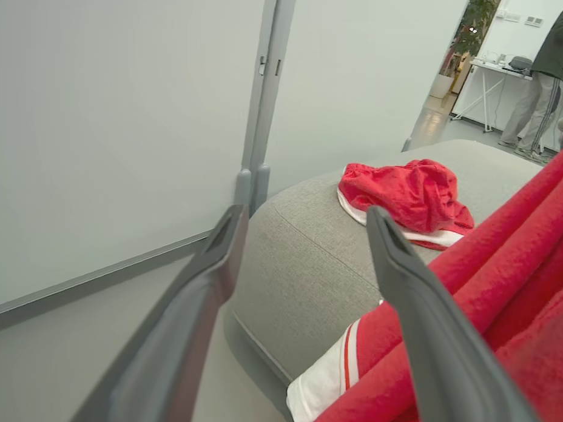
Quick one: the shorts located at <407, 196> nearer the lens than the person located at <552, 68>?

Yes

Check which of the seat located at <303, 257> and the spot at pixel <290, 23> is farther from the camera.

The spot at pixel <290, 23>

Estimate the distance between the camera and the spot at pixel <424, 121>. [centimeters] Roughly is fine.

295 cm

